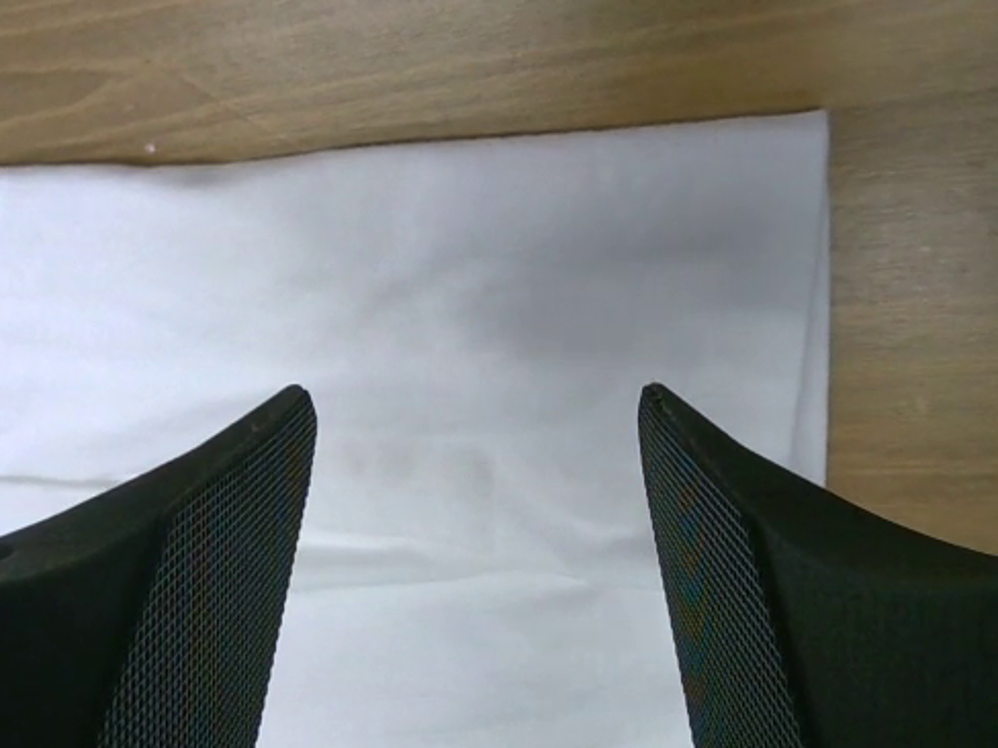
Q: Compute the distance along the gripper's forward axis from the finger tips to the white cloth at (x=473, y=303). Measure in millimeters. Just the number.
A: 46
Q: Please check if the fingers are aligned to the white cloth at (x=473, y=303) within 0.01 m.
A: Nope.
